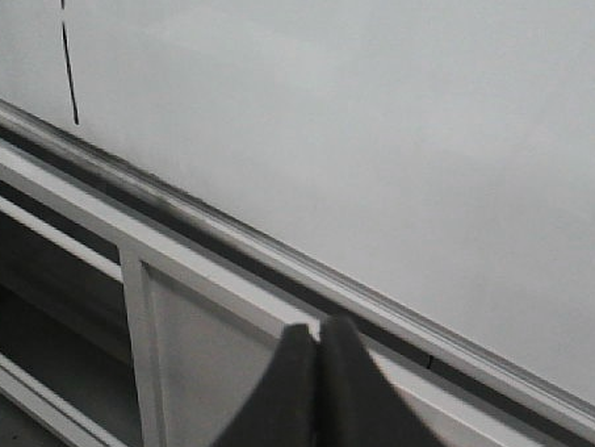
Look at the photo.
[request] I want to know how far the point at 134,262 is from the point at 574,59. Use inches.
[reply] 12.4 in
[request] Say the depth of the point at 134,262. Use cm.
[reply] Approximately 44.0 cm.
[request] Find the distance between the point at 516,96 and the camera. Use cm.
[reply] It's about 23.3 cm away.
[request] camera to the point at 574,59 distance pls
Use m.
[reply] It's about 0.216 m away.
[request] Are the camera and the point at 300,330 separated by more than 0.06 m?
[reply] yes
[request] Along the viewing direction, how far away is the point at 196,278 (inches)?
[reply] Maybe 15.8 in.
